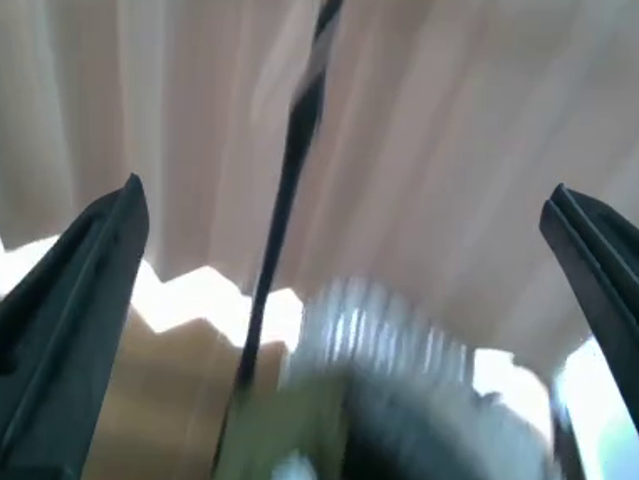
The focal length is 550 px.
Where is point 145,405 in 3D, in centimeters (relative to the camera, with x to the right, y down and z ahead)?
(-34.5, 32.7, 108.7)

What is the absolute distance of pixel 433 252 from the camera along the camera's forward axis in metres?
1.192

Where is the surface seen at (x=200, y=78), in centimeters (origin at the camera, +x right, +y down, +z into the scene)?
(-19.3, -26.3, 88.2)

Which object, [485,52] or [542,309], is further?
[542,309]

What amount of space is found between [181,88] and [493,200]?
2.012 feet

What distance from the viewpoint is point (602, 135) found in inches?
36.88

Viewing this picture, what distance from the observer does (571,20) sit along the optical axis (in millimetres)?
777

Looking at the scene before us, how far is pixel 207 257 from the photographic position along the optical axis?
4.110 feet

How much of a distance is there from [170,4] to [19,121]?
0.387 metres

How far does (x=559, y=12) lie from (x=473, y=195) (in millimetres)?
376

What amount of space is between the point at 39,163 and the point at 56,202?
0.369ft

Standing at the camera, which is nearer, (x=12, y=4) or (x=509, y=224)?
(x=12, y=4)

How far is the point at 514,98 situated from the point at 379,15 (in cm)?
26.4

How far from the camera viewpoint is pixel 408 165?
39.52 inches

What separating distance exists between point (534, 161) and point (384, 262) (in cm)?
38.6

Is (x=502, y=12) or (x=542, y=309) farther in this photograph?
(x=542, y=309)

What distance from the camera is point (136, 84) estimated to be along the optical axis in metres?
0.901

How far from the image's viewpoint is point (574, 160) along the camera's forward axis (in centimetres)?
98.0

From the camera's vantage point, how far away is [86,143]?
998mm

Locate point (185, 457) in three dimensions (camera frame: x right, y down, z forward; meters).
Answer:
(-0.254, 0.410, 1.041)

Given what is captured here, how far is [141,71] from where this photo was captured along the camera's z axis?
34.62 inches
